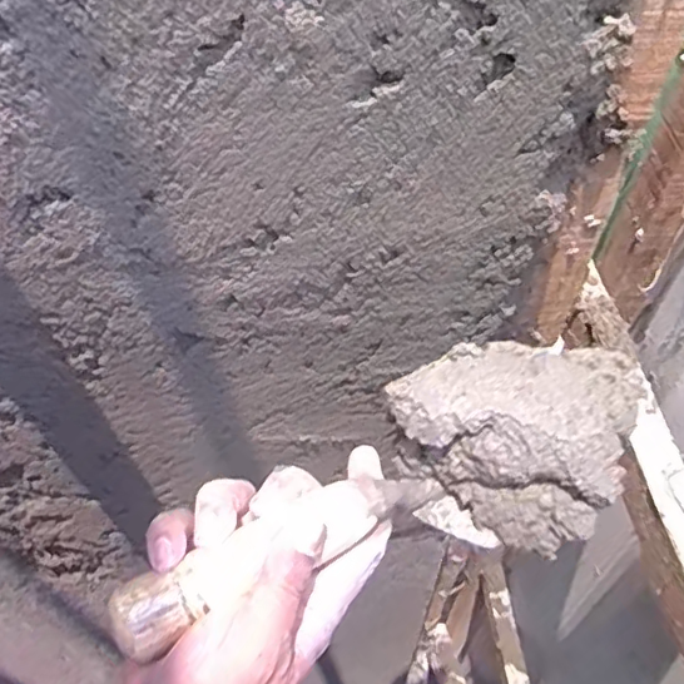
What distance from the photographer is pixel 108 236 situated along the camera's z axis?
1.722 ft

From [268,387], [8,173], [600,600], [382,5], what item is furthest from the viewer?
[600,600]

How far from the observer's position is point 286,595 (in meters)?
0.288

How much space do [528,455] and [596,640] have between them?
0.762 metres

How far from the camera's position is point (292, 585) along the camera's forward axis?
0.953 ft

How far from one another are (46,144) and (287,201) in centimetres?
16.5

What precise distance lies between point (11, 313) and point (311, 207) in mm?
266

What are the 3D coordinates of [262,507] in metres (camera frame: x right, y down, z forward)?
(-0.037, 0.077, 0.327)

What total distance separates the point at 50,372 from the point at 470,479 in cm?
44.6

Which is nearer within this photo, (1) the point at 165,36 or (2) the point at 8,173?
(1) the point at 165,36

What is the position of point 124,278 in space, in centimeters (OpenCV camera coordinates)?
(-17.2, -5.0, 55.9)

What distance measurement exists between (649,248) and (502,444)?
42.7cm

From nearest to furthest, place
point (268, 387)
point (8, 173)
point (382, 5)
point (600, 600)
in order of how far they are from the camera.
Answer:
point (382, 5) → point (8, 173) → point (268, 387) → point (600, 600)

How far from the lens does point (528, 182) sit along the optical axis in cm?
52.6

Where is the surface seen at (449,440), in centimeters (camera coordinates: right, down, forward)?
(5.1, 4.7, 33.5)

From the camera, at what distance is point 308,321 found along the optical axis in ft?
2.054

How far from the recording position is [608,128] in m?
0.547

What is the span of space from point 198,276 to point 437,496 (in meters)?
0.292

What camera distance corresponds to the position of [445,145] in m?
0.494

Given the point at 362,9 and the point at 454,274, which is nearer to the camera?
the point at 362,9

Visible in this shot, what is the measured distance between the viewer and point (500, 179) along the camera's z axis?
0.521m

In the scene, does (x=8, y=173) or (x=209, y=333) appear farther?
(x=209, y=333)

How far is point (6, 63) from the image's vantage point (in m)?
0.417
